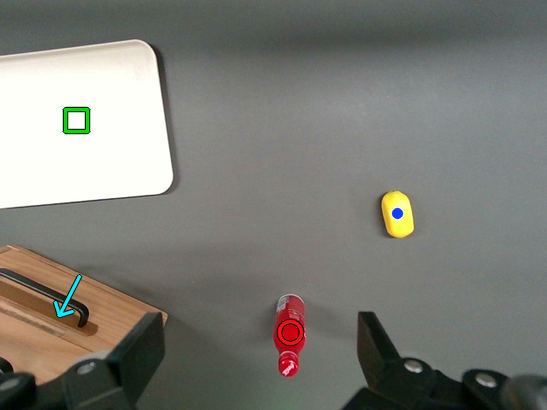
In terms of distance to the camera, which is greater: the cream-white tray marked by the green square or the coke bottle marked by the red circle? the cream-white tray
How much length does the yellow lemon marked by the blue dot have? 0.081m
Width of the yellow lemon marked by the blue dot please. 0.050m
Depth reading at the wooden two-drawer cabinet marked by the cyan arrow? 0.505m
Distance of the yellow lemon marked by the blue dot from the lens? 0.546m
